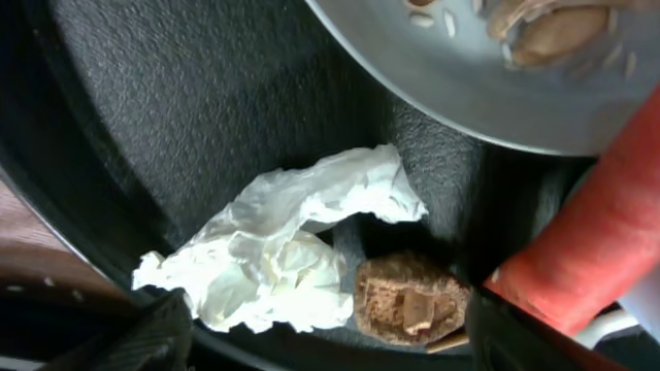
In terms of depth, which comes first from the camera: the spot at pixel <580, 117> or the spot at pixel <357, 248>?
A: the spot at pixel <580, 117>
B: the spot at pixel <357, 248>
A

Work out how far the spot at pixel <185, 352> is from the spot at pixel <361, 325>.
A: 6.0 centimetres
B: 9.0 centimetres
A

Does the spot at pixel <185, 352> or the spot at pixel <403, 331> sit farther from the camera?
A: the spot at pixel <185, 352>
B: the spot at pixel <403, 331>
B

Compute the norm of the vector from the spot at pixel <489, 293> to the spot at pixel <78, 189>.
A: 12.9 centimetres
B: 7.3 centimetres
C: 2.4 centimetres
D: 4.2 centimetres
A

